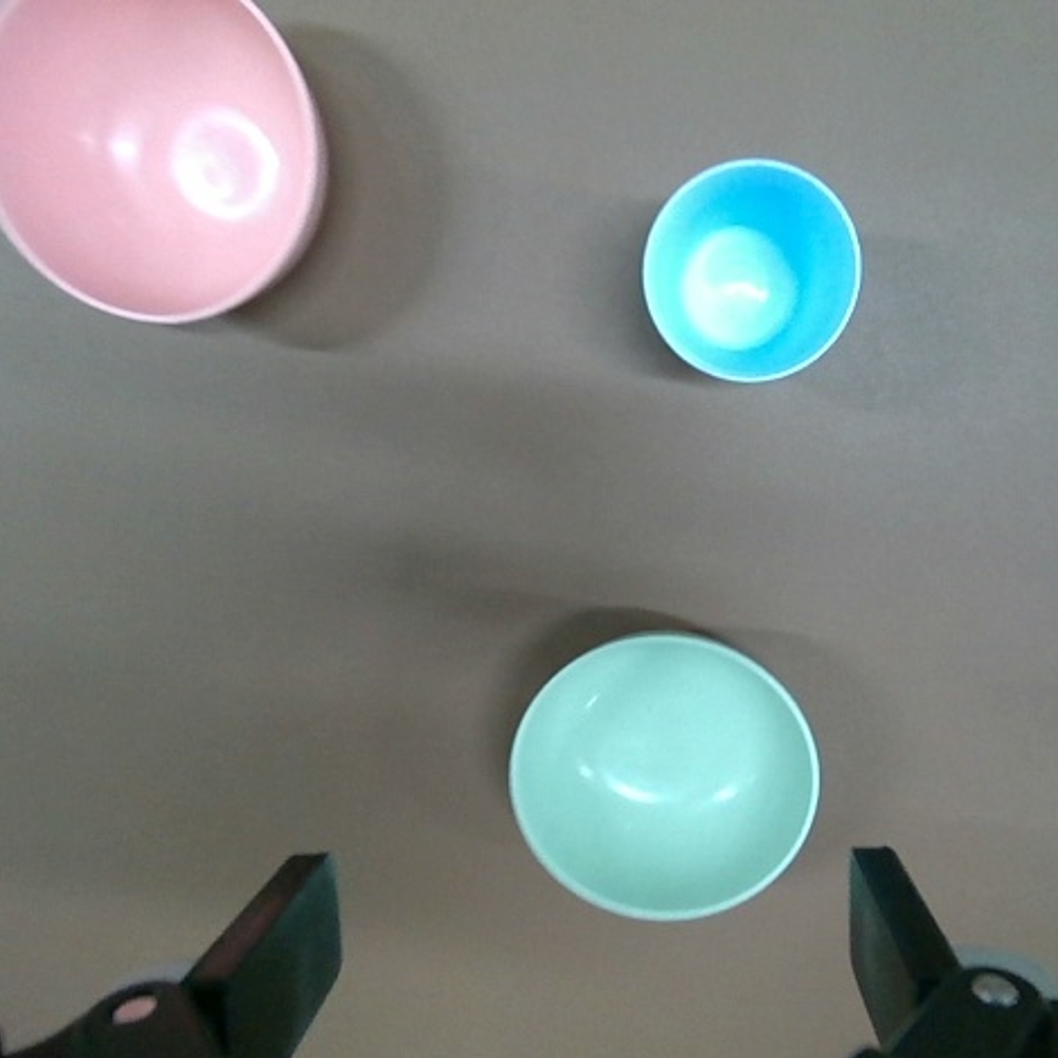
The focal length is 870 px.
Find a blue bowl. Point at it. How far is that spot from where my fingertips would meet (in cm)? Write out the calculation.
Where the fingertips would meet: pixel (596, 861), depth ≈ 16.4 cm
Blue bowl: pixel (750, 257), depth ≈ 38.4 cm
Ahead = object depth - fingertip depth = 38.4 - 16.4 = 22.0 cm
Right of the fingertips ≈ 5.3 cm
Down from the fingertips ≈ -18.6 cm
Straight-line distance = √(ahead² + right² + down²) = √(22.0² + 5.3² + (-18.6)²) = 29.3 cm
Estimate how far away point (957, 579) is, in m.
0.410
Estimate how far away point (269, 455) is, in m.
0.412
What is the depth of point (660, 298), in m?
0.349
